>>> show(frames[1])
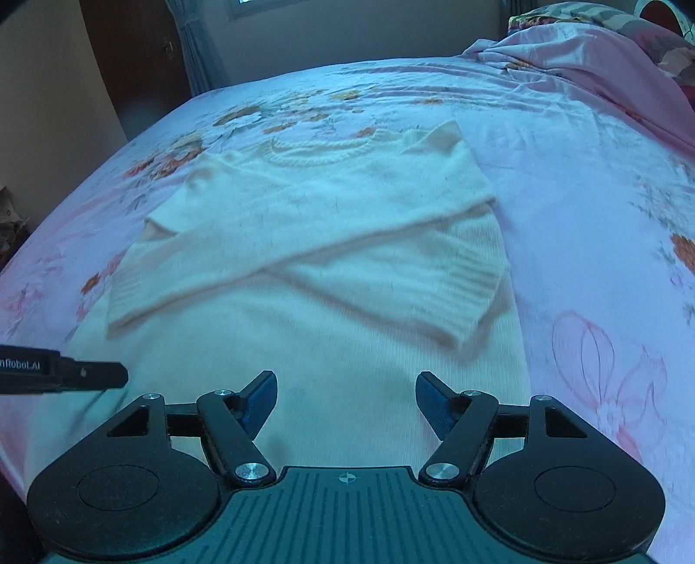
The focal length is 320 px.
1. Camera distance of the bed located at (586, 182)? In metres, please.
0.269 m.
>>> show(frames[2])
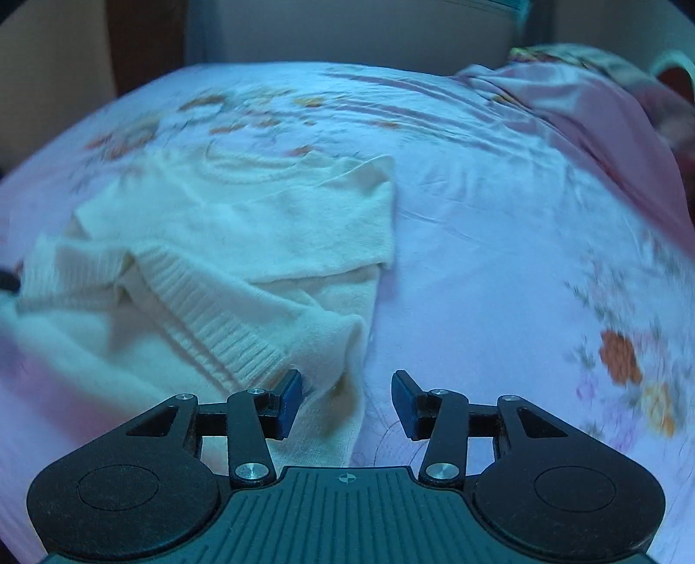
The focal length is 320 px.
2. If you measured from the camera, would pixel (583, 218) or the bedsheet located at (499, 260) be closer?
The bedsheet located at (499, 260).
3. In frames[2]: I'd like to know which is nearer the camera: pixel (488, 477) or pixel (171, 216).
Pixel (488, 477).
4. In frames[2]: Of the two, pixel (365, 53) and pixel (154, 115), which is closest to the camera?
Pixel (154, 115).
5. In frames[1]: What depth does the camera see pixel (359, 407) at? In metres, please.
0.164 m.
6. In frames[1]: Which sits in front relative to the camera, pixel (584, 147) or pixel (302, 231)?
Pixel (302, 231).
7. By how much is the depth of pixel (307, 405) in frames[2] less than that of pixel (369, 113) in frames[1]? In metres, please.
0.291 m.
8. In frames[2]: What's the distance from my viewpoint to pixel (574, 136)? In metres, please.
0.492 m.
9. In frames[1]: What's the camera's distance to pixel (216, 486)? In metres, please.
0.050 m.
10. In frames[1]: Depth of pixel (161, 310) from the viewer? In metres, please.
0.235 m.
